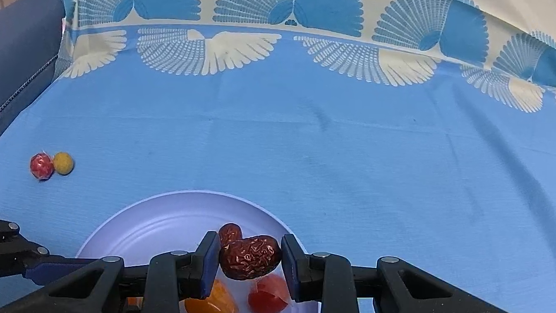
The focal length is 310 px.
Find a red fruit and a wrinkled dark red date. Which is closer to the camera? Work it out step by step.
Red fruit: pixel (41, 162), depth: about 30.7 cm
Wrinkled dark red date: pixel (254, 257), depth: about 13.1 cm
Compare the depths: 13.1 < 30.7
Answer: wrinkled dark red date
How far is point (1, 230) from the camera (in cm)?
13.6
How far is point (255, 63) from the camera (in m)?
0.474
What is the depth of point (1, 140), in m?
0.353
